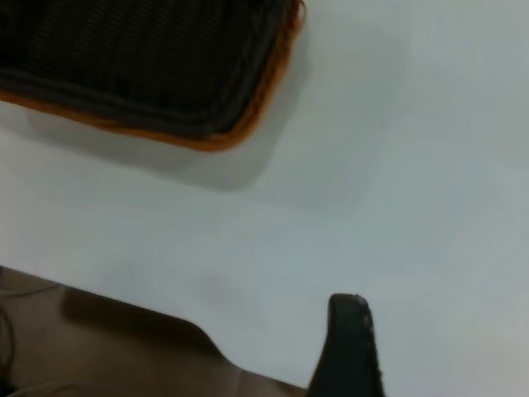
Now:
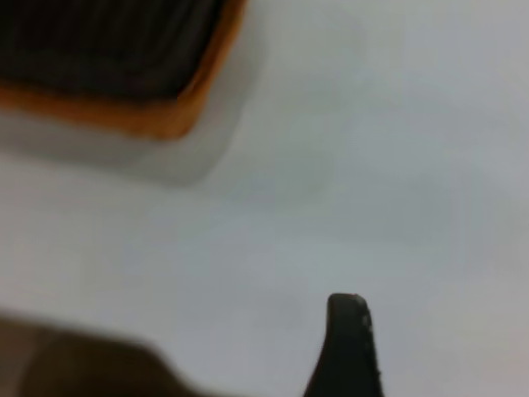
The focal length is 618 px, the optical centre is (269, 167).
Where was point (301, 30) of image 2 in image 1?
[341, 47]
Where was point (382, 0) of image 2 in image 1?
[420, 21]
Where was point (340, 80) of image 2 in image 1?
[374, 99]
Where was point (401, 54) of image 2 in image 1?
[432, 78]
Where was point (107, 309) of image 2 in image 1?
[161, 296]
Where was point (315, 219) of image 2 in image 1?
[342, 230]
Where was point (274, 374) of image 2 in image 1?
[299, 362]
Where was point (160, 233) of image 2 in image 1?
[207, 232]
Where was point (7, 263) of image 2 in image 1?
[77, 250]
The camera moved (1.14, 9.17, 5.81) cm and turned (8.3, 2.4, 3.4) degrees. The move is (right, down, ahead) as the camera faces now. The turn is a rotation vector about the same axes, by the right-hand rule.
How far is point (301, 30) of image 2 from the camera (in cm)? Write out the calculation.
In image 1: (341, 47)
Lens distortion: small
With the camera's turn undone = (341, 47) rotated by (-8.3, -2.4, -3.4) degrees = (309, 135)
Parallax in y = 135 - 30 = 105 px
Pixels from centre = 135 - 167 = -32 px
Depth = (focal length * move down - pixels from centre * move ahead) / parallax = (618 * 9.17 - (-32) * 5.81) / 105 = (5667.06 - (-185.92)) / 105 = 5852.98 / 105 = 55.7 cm
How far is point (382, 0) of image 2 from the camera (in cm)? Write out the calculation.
In image 1: (420, 21)
Lens distortion: small
With the camera's turn undone = (420, 21) rotated by (-8.3, -2.4, -3.4) degrees = (384, 106)
Parallax in y = 106 - 0 = 106 px
Pixels from centre = 106 - 167 = -61 px
Depth = (focal length * move down - pixels from centre * move ahead) / parallax = (618 * 9.17 - (-61) * 5.81) / 106 = (5667.06 - (-354.41)) / 106 = 6021.47 / 106 = 56.8 cm
